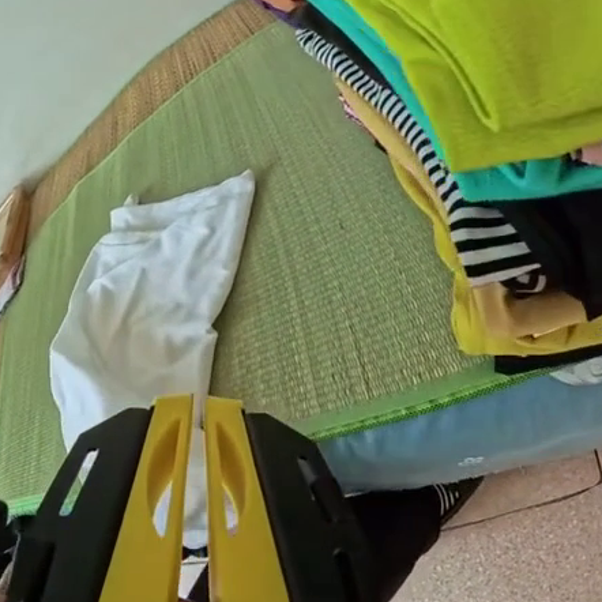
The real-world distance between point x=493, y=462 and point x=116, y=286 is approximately 504 millimeters.
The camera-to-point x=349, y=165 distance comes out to 401 millimeters.
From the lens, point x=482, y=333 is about 220 millimeters away.
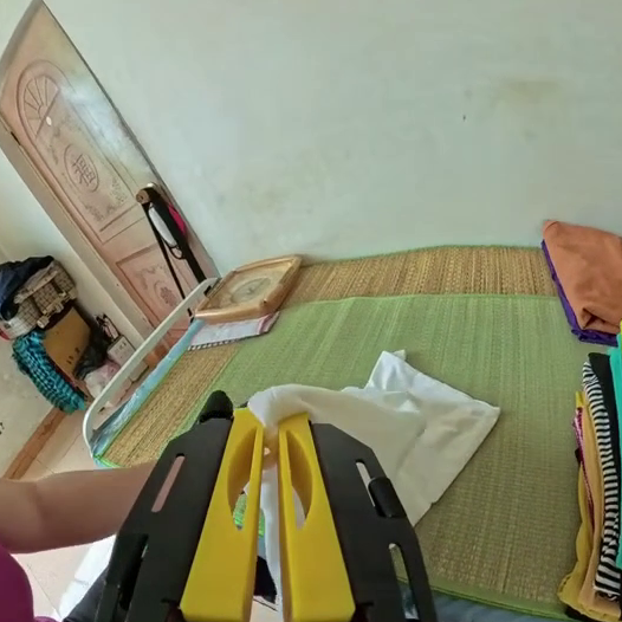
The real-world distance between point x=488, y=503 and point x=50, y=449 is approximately 3051 millimeters.
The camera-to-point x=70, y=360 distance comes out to 1982 millimeters.
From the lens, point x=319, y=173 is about 1069 millimeters away.
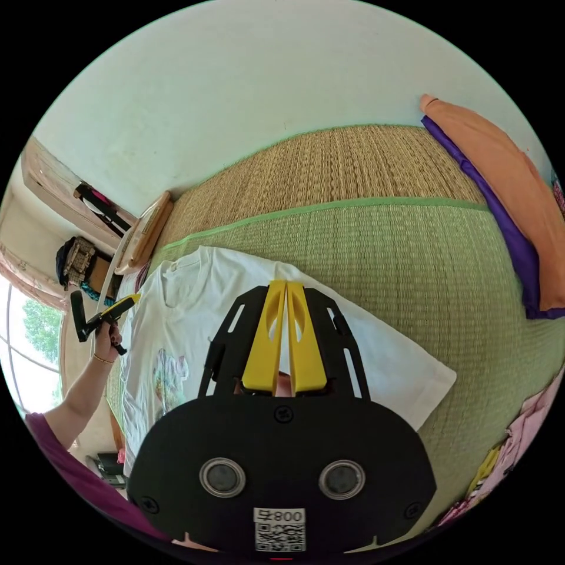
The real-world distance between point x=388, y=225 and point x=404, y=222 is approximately 20 millimeters.
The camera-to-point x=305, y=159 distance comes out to 257 millimeters.
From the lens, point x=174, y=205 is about 512 millimeters away.
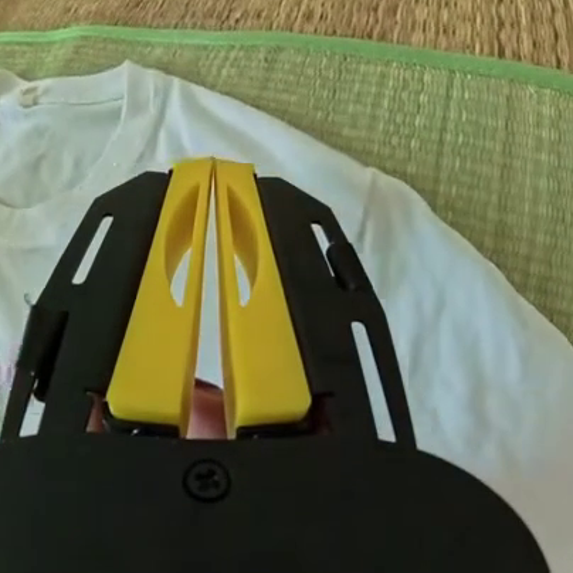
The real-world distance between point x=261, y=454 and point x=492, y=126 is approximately 201 millimeters.
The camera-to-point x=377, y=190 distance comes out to 193 millimeters.
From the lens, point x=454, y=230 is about 186 millimeters away.
